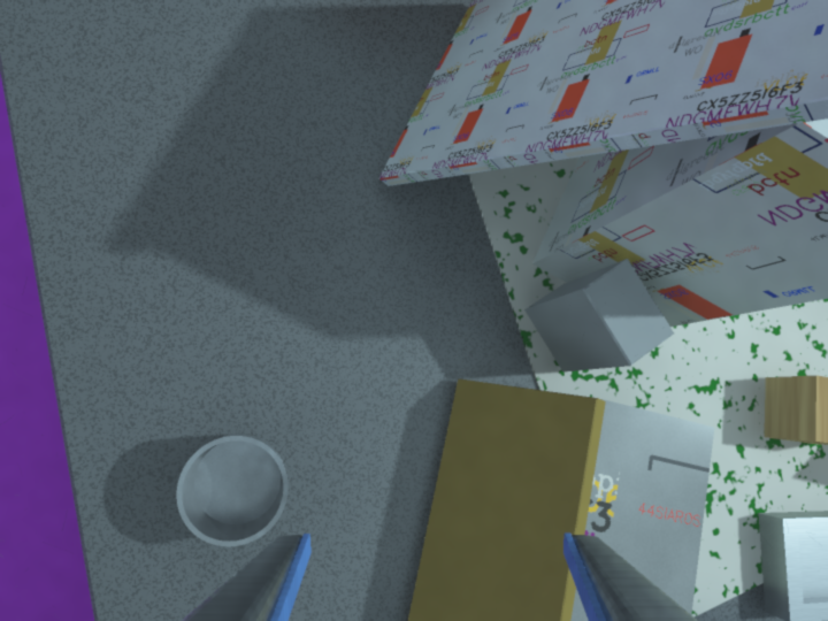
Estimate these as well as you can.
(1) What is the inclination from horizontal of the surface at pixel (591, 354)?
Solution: ~90 degrees
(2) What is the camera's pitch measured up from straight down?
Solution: ~15 degrees
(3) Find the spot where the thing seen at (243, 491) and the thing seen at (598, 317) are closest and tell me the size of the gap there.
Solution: ~15 centimeters
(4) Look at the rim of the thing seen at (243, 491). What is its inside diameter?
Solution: ~4 centimeters
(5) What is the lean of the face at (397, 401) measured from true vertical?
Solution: ~90 degrees
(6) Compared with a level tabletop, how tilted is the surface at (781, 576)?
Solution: ~88 degrees
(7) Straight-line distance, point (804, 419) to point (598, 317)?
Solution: ~15 centimeters
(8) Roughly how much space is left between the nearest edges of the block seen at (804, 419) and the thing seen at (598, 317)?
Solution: ~11 centimeters
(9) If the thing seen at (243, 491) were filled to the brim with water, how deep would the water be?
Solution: ~3 centimeters
